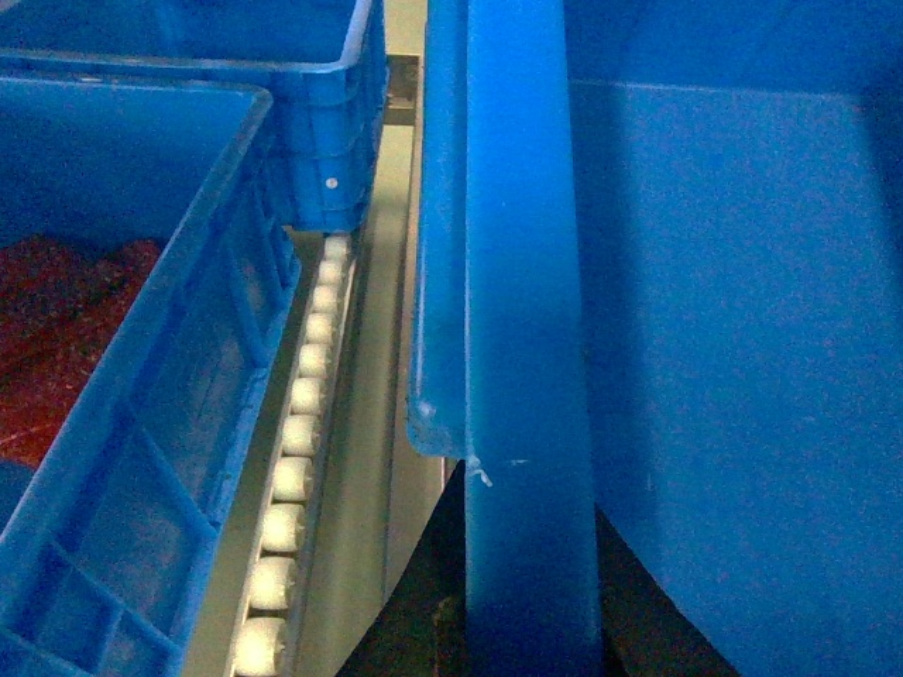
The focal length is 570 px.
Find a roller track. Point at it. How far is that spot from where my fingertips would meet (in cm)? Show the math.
Where the fingertips would meet: at (514, 480), depth ≈ 10.0 cm
Roller track: at (289, 467), depth ≈ 40.7 cm
Ahead = object depth - fingertip depth = 40.7 - 10.0 = 30.7 cm
Right of the fingertips ≈ -13.4 cm
Down from the fingertips ≈ 6.0 cm
Straight-line distance = √(ahead² + right² + down²) = √(30.7² + (-13.4)² + 6.0²) = 34.0 cm
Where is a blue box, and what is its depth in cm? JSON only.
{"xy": [143, 367], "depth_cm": 26.2}
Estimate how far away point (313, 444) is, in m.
0.424
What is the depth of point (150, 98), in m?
0.434
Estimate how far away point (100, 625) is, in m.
0.237
